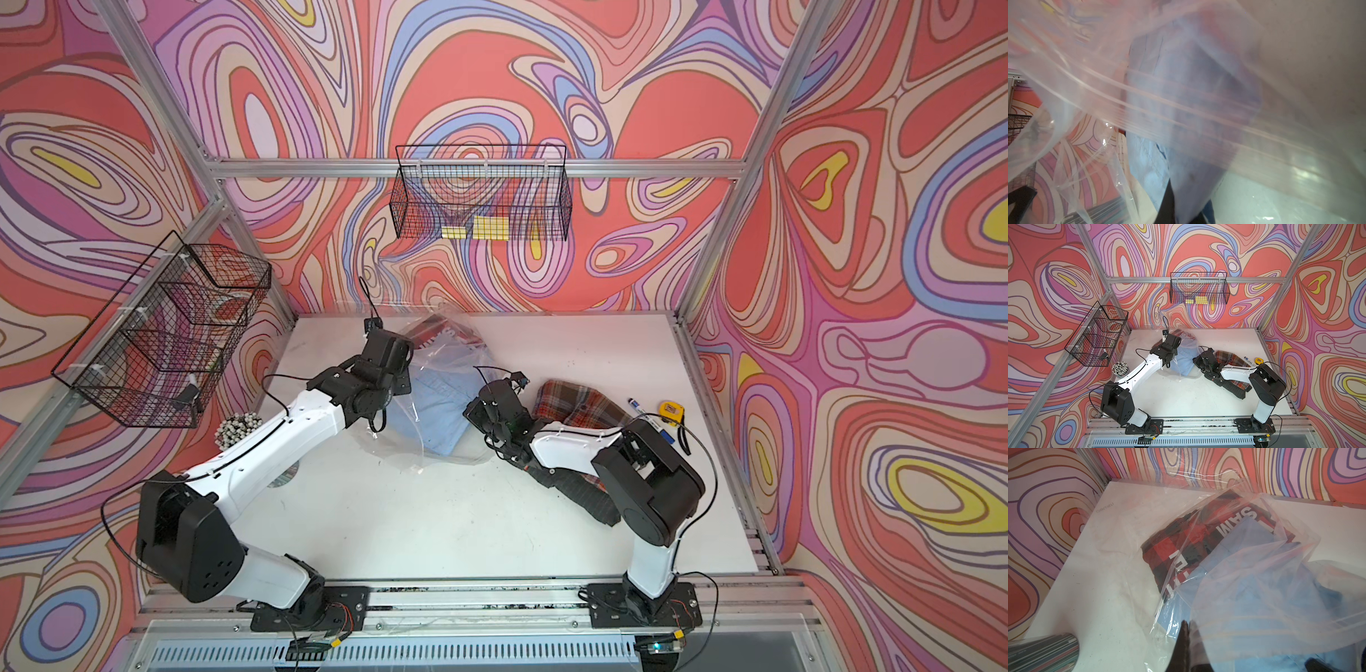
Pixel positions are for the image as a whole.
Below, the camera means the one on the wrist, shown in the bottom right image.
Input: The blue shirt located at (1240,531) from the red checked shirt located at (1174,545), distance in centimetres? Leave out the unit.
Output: 14.8
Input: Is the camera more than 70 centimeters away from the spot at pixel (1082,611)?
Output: No.
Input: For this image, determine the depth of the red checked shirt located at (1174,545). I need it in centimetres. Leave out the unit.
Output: 26.7
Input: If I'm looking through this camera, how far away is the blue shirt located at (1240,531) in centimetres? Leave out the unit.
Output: 27.4
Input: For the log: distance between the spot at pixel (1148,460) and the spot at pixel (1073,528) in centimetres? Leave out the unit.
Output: 32.0
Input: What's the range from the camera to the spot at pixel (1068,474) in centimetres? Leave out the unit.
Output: 37.1
